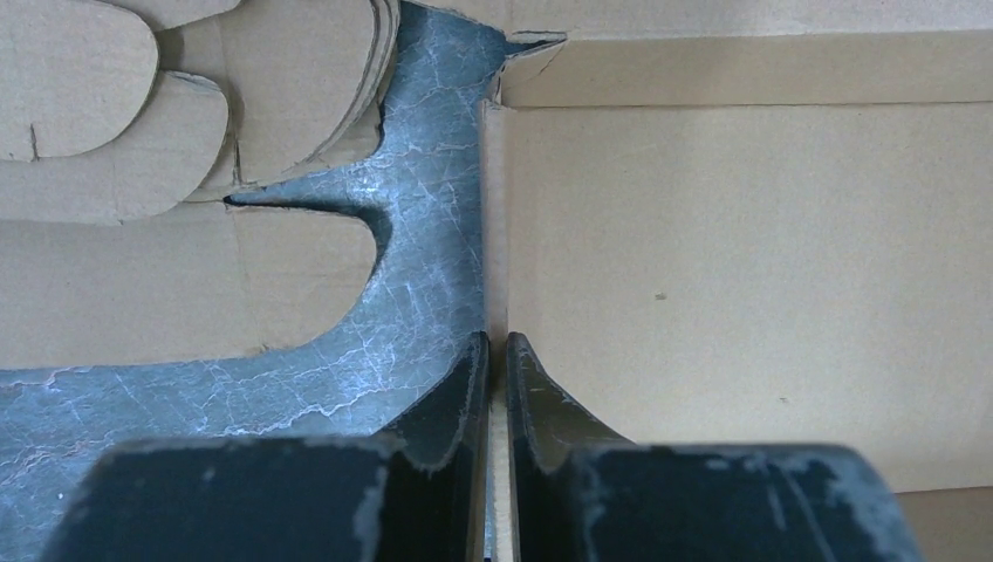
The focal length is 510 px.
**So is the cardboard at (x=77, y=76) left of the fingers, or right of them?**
left

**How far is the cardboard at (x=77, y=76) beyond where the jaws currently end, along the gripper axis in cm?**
5.4 centimeters

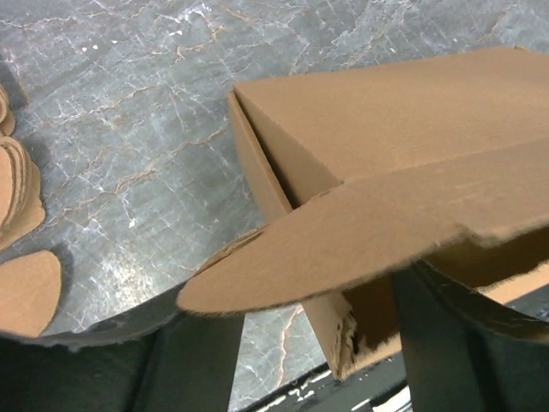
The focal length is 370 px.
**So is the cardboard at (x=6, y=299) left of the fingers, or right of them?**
left

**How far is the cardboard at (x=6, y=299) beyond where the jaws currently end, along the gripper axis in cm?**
2.4 centimeters

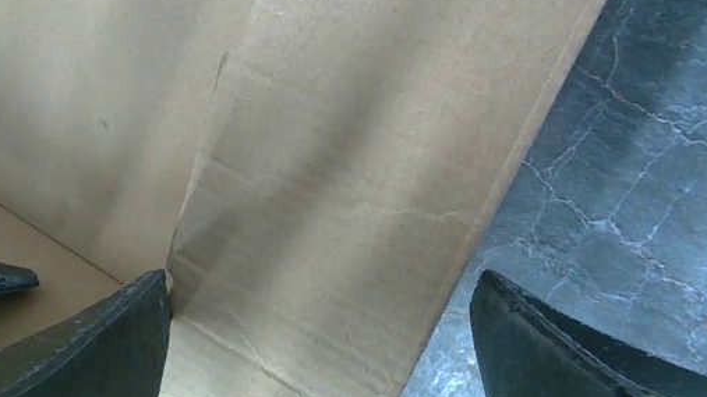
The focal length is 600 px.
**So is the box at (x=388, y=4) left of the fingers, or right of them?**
right

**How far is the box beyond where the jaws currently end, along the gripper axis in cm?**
2.1 centimeters

